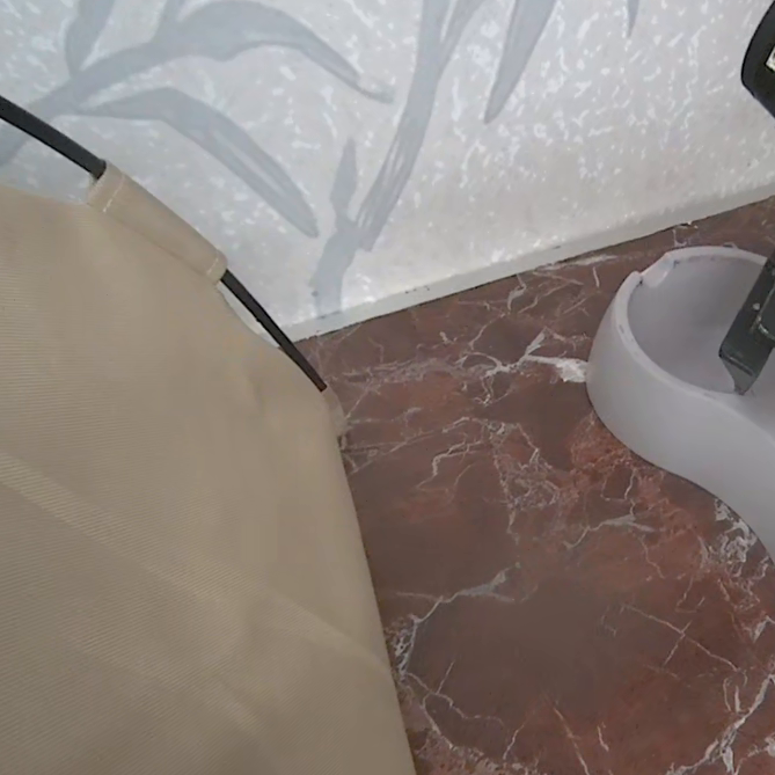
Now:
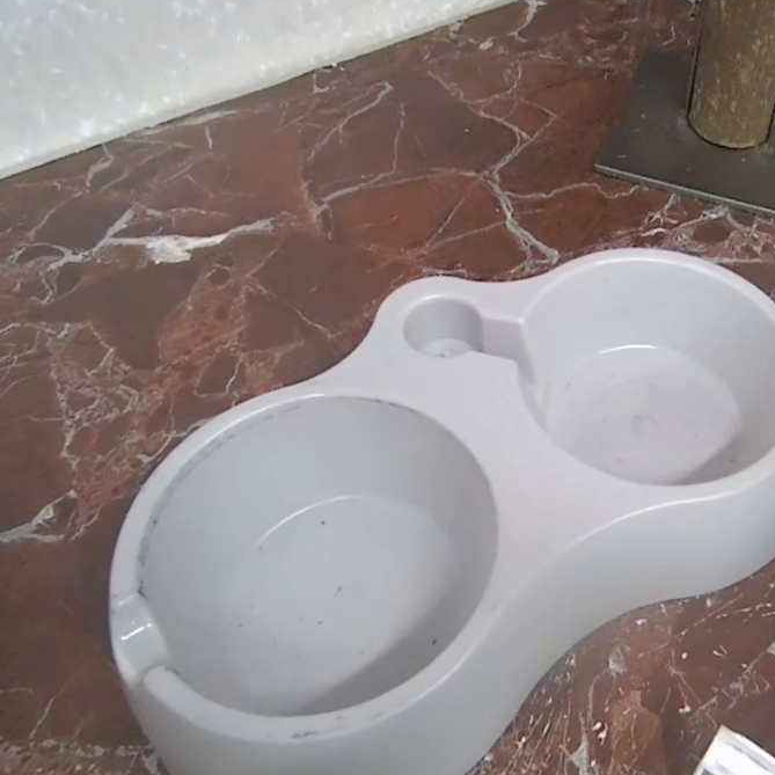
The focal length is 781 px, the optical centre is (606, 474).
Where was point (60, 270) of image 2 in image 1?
[494, 377]
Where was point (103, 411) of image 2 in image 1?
[535, 500]
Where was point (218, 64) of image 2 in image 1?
[597, 213]
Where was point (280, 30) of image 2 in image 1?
[647, 189]
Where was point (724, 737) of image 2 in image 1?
out of view
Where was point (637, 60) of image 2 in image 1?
out of view
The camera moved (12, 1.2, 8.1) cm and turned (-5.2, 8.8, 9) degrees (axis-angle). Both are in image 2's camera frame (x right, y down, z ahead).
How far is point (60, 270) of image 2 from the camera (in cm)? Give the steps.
Match in image 1: (494, 377)
Lens distortion: small, but non-square pixels can throw off triangulation
Estimated depth ≈ 39.9 cm
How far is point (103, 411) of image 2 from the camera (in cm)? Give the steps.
Match in image 1: (535, 500)
Lens distortion: small
With the camera's turn undone = (535, 500) rotated by (5.2, -8.8, -9) degrees = (411, 450)
Shift in x = 411 - 103 = 308 px
Pixels from centre = 411 - 606 = -195 px
Depth = (focal length · move right - pixels from centre · move ahead) / shift = (781 · 12 - (-195) · 8.1) / 308 = (9372 - (-1579.5)) / 308 = 10951.5 / 308 = 35.6 cm
